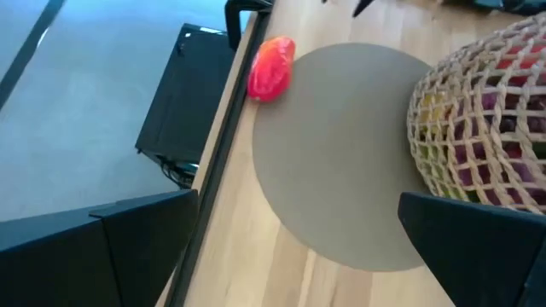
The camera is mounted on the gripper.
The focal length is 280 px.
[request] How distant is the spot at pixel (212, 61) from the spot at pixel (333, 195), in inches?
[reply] 24.6
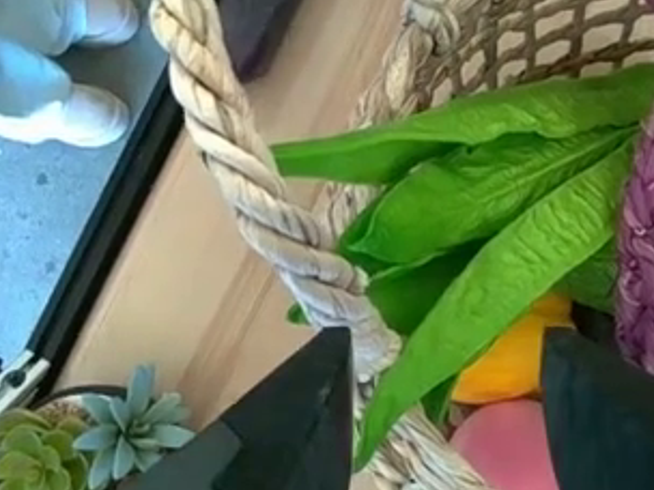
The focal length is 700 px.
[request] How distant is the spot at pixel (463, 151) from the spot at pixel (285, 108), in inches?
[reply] 8.6
